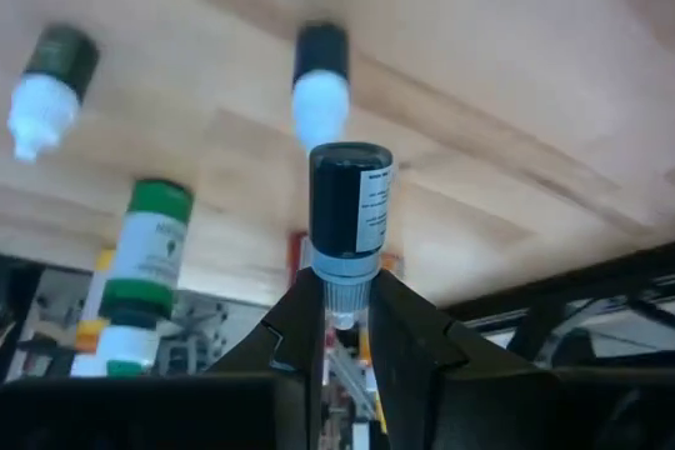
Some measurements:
Estimate the physical length of the small bottle at (48, 94) from the picture. Tell me briefly.
Answer:
It's about 1.9 inches long.
Estimate the distance between the camera and the small bottle at (48, 94). Tell me briefly.
Answer:
Approximately 5.1 inches.
